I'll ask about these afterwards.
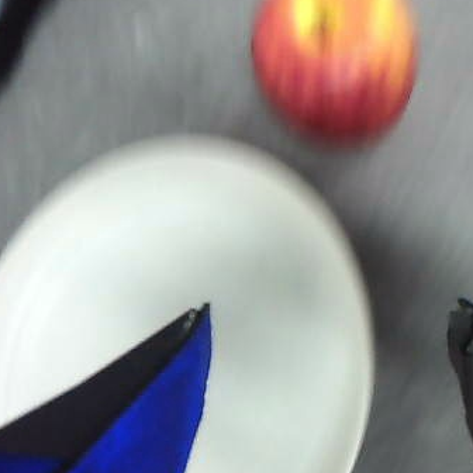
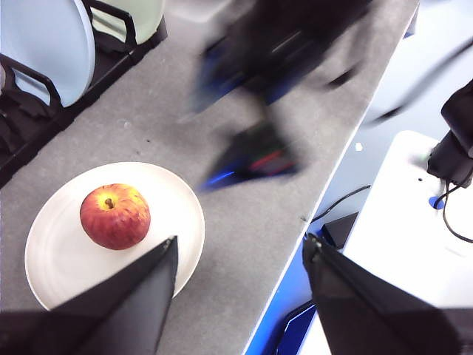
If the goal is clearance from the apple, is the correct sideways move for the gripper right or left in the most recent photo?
right

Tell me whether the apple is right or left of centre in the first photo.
right

